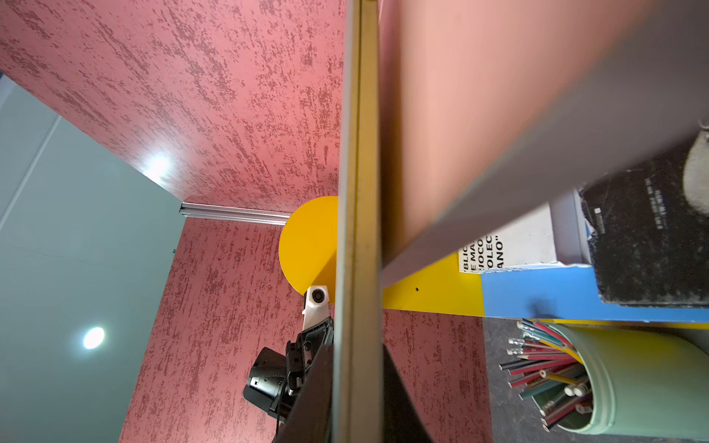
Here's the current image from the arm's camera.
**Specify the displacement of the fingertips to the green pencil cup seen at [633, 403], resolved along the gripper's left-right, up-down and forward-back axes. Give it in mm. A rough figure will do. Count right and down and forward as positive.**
[286, 182, 85]

